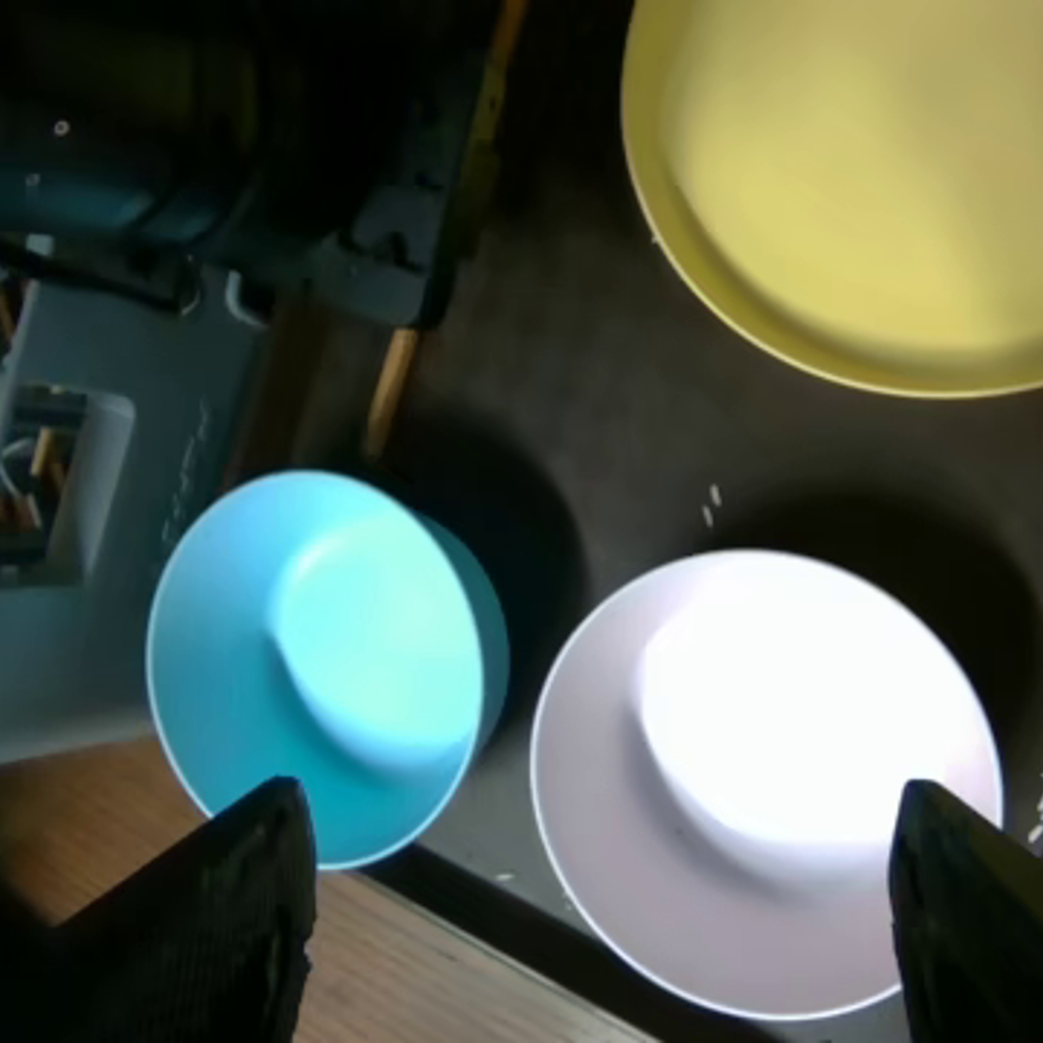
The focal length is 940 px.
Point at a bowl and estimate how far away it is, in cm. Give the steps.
Location: (325, 618)
Endpoints: (159, 586), (478, 745)
Size in pixels = √((478 - 159)² + (745 - 586)²) = 356 px
Actual size ≈ 11.5 cm
Distance from the camera = focal length · actual size / size in pixels = 940 · 11.5 / 356 = 30.4 cm
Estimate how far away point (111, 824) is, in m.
0.368
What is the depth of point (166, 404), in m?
0.302
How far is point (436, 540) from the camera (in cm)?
27.4
